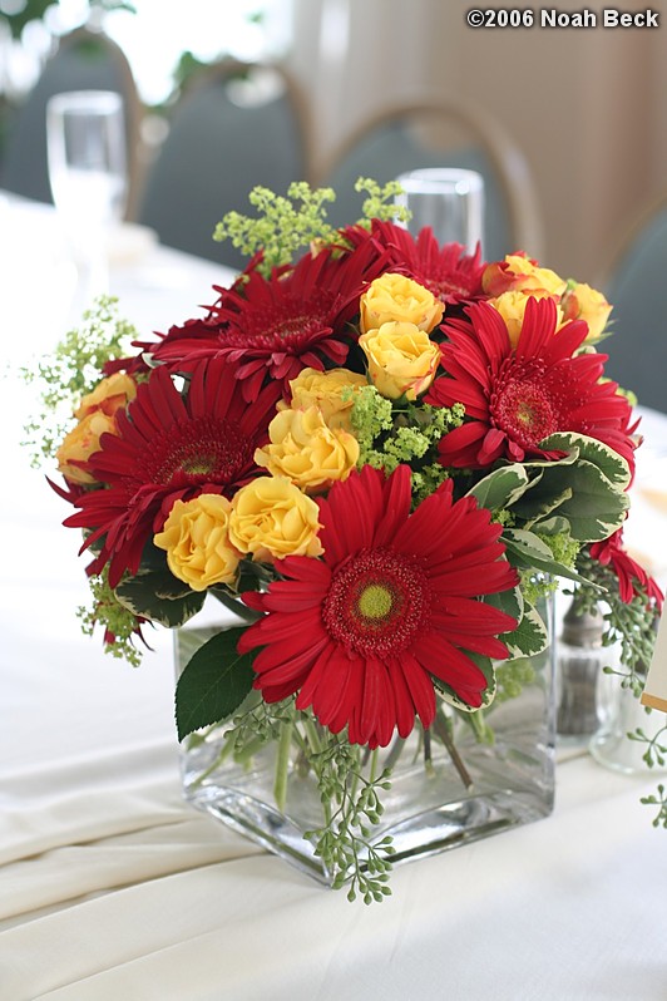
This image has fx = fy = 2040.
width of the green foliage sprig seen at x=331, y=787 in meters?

0.037 m

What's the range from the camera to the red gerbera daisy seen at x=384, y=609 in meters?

0.712 m

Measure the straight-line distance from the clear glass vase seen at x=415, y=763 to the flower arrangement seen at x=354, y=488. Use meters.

0.154 m

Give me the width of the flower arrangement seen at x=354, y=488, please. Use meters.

0.253 m

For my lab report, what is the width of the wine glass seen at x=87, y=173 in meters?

0.065 m

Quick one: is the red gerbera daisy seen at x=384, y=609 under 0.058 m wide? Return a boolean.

False

